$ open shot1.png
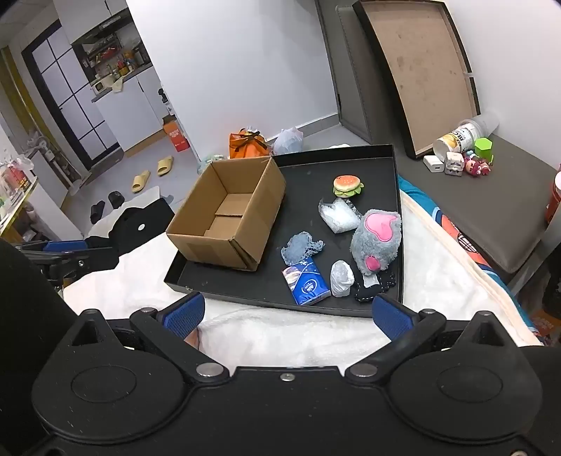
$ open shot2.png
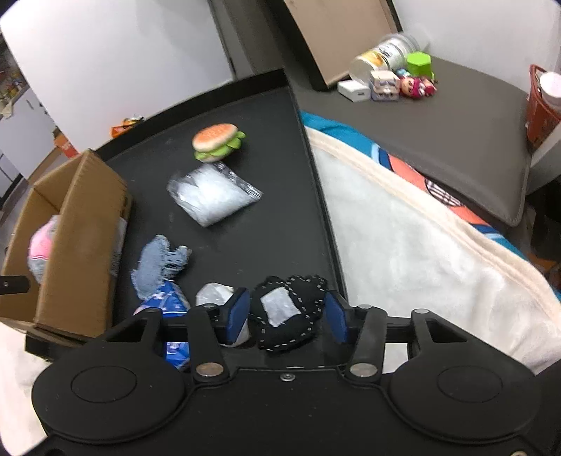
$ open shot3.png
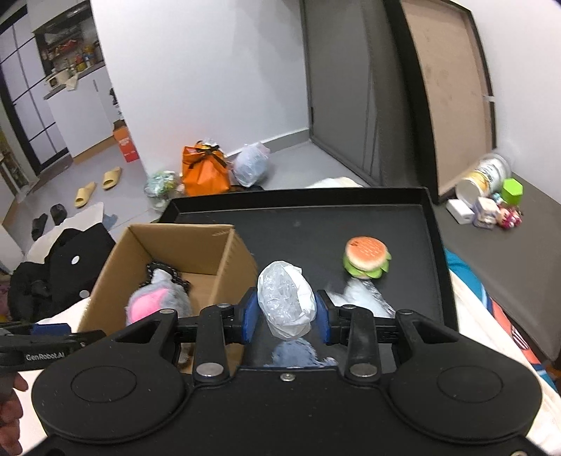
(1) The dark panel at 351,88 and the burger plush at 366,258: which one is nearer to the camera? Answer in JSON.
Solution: {"estimate": "burger plush"}
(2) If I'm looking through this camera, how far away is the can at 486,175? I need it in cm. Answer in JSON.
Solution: {"estimate_cm": 40}
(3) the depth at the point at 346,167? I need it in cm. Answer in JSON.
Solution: {"estimate_cm": 127}
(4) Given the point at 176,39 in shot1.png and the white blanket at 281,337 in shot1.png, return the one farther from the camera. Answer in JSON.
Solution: {"estimate": "point at 176,39 in shot1.png"}
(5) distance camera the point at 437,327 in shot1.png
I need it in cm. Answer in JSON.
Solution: {"estimate_cm": 7}
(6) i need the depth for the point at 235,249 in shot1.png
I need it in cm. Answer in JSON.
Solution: {"estimate_cm": 39}
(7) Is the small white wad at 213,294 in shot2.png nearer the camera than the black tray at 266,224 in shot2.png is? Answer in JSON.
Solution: {"estimate": true}
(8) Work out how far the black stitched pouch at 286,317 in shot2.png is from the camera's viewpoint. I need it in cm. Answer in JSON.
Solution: {"estimate_cm": 18}
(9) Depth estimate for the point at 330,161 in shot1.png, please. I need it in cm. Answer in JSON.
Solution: {"estimate_cm": 56}
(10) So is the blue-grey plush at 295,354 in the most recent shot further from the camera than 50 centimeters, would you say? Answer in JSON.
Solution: {"estimate": false}
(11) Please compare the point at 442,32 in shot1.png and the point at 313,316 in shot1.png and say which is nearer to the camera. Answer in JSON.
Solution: {"estimate": "point at 313,316 in shot1.png"}
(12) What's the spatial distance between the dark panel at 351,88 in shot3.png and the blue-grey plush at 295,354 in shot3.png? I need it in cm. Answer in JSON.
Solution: {"estimate_cm": 108}
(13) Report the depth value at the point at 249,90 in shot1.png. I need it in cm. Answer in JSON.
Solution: {"estimate_cm": 127}
